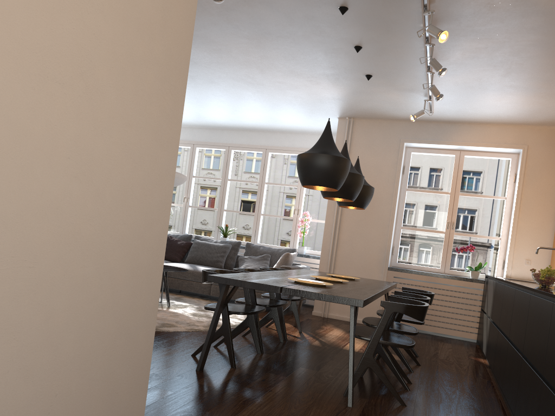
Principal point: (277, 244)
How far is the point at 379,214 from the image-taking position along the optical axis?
6485mm

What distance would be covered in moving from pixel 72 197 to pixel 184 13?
795 mm

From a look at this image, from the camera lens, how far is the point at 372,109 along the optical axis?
6099 mm

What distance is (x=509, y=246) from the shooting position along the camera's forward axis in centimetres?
595

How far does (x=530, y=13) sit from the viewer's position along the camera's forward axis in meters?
3.36

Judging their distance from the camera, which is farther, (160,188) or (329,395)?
(329,395)

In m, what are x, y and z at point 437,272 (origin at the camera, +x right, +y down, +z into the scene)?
(2.16, 0.39, 6.45)

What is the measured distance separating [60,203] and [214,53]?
162 inches

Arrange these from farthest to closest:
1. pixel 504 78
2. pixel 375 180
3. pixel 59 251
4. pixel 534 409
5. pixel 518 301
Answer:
pixel 375 180
pixel 504 78
pixel 518 301
pixel 534 409
pixel 59 251

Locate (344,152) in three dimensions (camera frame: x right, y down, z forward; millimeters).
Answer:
(597, -817, 4273)

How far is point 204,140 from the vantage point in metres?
8.44

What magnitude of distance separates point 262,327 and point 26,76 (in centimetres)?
444

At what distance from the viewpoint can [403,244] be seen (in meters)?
56.0

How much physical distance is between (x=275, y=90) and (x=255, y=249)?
2.50 meters

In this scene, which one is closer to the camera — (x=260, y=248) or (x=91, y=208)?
(x=91, y=208)

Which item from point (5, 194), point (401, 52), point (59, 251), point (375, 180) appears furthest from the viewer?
point (375, 180)

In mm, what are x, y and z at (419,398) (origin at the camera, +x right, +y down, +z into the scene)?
(1001, 1091, 3373)

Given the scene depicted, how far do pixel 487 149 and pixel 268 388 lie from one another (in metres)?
4.64

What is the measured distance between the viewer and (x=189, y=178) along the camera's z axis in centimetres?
849

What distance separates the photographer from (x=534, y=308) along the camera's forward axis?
287 centimetres

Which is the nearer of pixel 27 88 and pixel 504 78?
pixel 27 88

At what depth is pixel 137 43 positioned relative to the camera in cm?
142

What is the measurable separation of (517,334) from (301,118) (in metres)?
4.64
